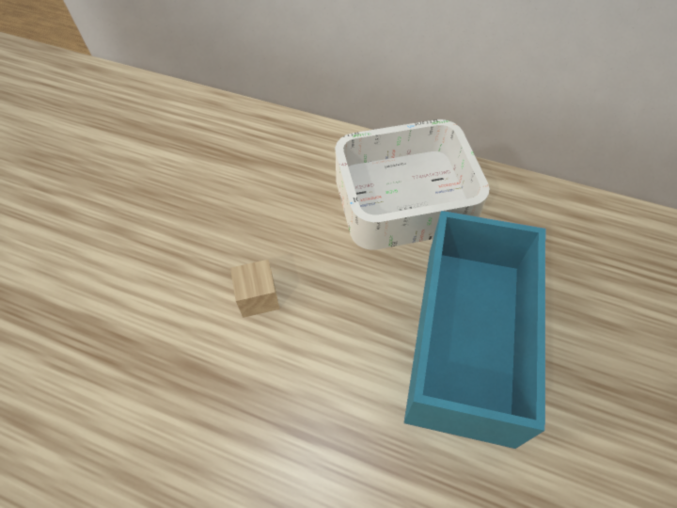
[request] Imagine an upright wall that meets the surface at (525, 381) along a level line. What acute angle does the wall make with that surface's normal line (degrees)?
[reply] 90°
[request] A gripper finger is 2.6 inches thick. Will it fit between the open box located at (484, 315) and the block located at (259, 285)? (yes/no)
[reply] Yes
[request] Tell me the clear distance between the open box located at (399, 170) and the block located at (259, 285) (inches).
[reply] 2.8 inches
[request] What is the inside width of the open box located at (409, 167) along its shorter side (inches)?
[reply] 3.1 inches
